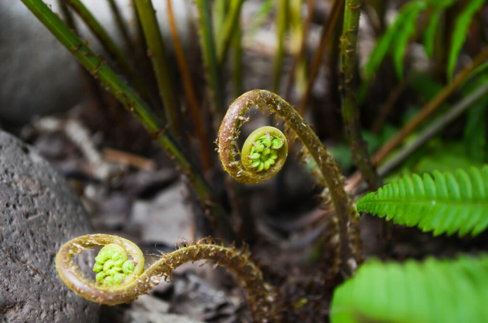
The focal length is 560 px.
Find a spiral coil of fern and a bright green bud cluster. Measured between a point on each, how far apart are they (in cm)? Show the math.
Spiral coil of fern: at (309, 151), depth ~ 32.1 cm
Bright green bud cluster: at (112, 266), depth ~ 27.9 cm
Offset in the image plane ~ 11.9 cm
Depth offset = 32.1 - 27.9 = 4.2 cm
Distance = sqrt(offset in the image plane**2 + depth offset**2) = sqrt(11.9**2 + 4.2**2) = 12.6 cm
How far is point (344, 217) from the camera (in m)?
0.35
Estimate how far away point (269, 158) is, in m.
0.28
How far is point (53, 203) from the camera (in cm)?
36.8
